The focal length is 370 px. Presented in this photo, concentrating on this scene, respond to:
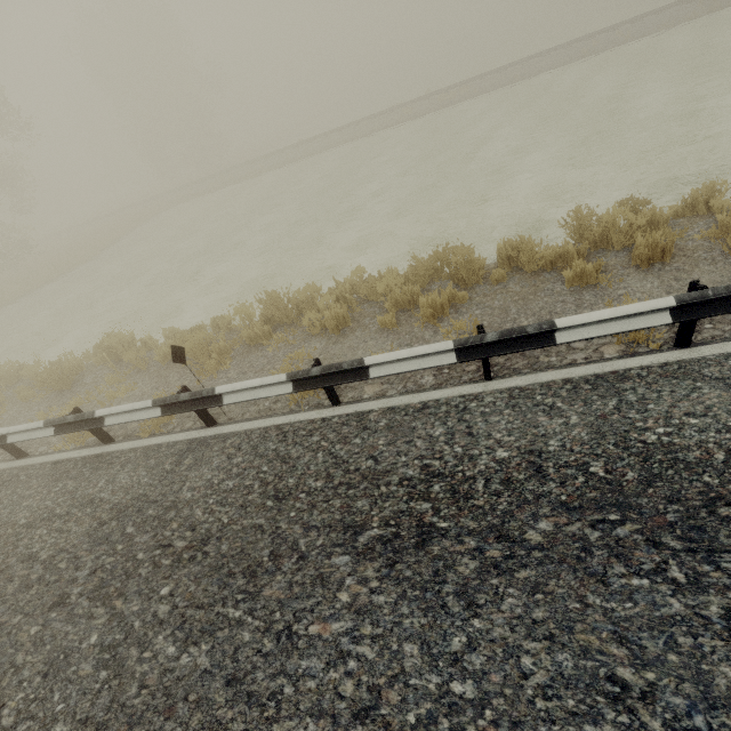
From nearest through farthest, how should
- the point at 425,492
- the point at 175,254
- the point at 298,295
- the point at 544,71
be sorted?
the point at 425,492, the point at 298,295, the point at 175,254, the point at 544,71

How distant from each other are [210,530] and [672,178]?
11.4 meters

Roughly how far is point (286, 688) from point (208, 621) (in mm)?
937

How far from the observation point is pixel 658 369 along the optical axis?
373 cm

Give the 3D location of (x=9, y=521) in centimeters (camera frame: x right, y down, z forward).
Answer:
(-488, 214, 502)

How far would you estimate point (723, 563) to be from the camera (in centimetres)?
236

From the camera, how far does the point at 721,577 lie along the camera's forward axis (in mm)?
2307

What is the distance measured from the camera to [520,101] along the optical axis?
22859 millimetres

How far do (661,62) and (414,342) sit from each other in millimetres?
24873

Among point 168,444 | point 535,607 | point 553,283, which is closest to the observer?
point 535,607

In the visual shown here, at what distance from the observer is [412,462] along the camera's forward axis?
374cm

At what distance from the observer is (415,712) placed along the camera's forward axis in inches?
89.0

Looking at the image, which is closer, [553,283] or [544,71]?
[553,283]

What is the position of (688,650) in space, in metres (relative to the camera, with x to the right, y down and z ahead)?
(1.86, 1.64, 2.11)

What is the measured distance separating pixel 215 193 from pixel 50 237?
74.8 feet

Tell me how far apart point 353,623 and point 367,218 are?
12.8m

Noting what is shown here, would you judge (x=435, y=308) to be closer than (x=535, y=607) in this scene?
No

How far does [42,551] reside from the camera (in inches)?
172

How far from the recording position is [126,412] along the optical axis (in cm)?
514

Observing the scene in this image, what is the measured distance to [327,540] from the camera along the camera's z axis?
10.9 feet

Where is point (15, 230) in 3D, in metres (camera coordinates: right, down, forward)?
(-21.72, -8.40, 22.67)

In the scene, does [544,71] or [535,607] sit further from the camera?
[544,71]
